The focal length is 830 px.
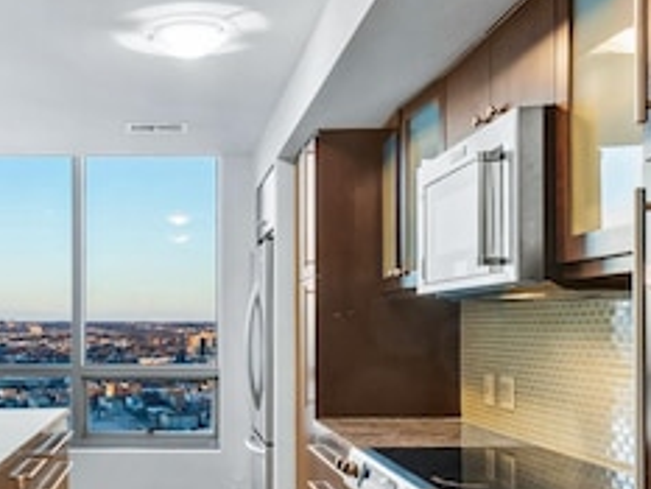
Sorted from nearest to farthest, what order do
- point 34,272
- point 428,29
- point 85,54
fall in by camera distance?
point 428,29, point 85,54, point 34,272

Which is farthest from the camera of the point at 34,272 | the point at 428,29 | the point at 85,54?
the point at 34,272

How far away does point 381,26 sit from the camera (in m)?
2.55

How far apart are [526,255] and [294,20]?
1389mm

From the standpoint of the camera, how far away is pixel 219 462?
17.8ft

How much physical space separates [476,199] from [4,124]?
118 inches

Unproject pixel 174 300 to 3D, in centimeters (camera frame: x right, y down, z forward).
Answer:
(-106, 39, 565)

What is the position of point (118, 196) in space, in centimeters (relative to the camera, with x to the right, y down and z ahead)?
(-146, -33, 570)

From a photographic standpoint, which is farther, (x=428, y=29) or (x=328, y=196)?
(x=328, y=196)

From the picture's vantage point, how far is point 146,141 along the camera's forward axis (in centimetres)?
503

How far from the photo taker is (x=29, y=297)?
18.0ft

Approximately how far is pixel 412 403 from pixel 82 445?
8.97ft

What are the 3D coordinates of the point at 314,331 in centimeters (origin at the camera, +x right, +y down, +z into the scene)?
(-7, 39, 367)

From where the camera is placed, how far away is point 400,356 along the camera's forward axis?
12.1ft

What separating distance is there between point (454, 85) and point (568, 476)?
53.8 inches

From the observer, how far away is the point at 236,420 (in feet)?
18.0

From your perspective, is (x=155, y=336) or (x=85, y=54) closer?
(x=85, y=54)

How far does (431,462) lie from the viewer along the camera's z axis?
2390 mm

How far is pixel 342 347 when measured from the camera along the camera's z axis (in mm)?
3652

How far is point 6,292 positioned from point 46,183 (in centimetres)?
81

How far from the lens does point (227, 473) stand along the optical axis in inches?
213

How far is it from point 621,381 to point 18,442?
1.92 meters

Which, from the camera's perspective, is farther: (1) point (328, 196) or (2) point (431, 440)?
(1) point (328, 196)
